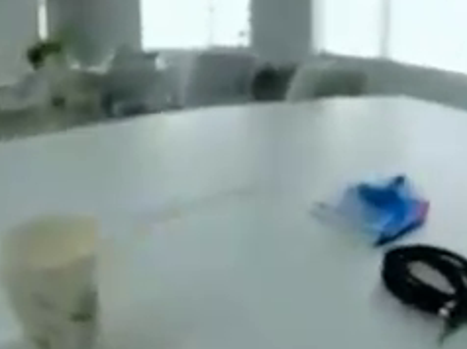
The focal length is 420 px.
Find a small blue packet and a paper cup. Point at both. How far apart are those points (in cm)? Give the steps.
Small blue packet: at (375, 206), depth ≈ 43.1 cm
Paper cup: at (57, 285), depth ≈ 22.0 cm
Gap across the image ≈ 29.4 cm
Depth gap = 43.1 - 22.0 = 21.1 cm
Total distance = √(gap across the image² + depth gap²) = √(29.4² + 21.1²) = 36.2 cm
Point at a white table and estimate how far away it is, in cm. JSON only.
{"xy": [199, 171], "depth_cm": 61.9}
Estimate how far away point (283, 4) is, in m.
2.704
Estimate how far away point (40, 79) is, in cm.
278.5
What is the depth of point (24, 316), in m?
0.230
